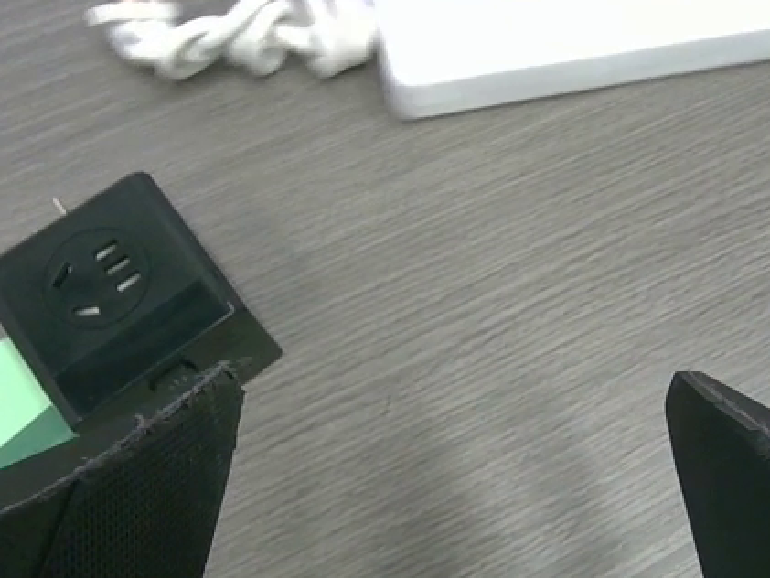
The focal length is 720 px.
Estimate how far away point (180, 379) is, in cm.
21.6
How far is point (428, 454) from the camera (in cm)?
25.6
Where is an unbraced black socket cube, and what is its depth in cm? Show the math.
Position in the image: (112, 299)
Opposite edges: (35, 376), (212, 260)
Span in pixels = sqrt((212 - 35)^2 + (376 - 260)^2) = 212 px
Real span: about 5.9 cm
Depth = focal length * real span / span in pixels = 720 * 5.9 / 212 = 20.0 cm
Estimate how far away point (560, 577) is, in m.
0.245
